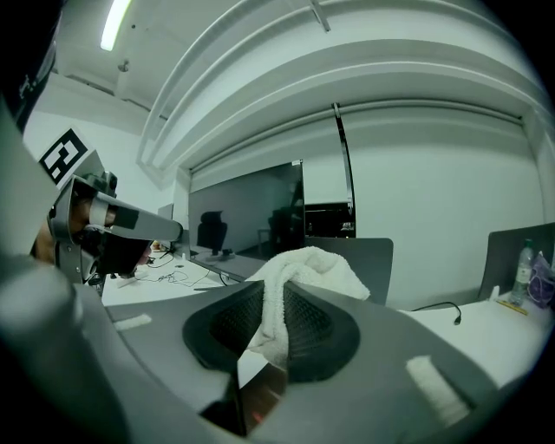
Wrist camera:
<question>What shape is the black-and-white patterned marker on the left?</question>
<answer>The marker is square.</answer>
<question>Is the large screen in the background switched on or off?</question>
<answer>The screen looks dark, so it appears to be off.</answer>
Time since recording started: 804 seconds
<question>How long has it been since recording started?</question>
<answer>804 seconds</answer>
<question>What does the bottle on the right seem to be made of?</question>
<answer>The bottle seems to be made of clear plastic.</answer>
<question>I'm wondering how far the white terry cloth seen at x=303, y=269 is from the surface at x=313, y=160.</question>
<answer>27 inches.</answer>
